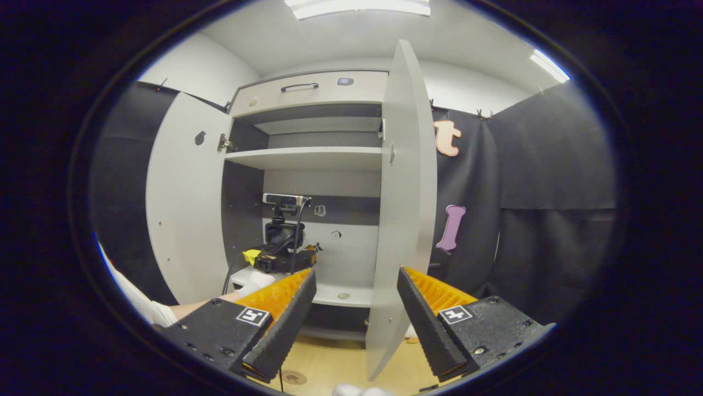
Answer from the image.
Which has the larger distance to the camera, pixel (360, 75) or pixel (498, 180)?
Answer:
Pixel (498, 180)
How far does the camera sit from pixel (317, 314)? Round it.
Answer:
63 centimetres
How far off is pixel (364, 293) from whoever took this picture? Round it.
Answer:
52 centimetres
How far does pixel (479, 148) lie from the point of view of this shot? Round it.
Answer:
87 centimetres
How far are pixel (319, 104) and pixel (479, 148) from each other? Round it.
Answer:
102 centimetres
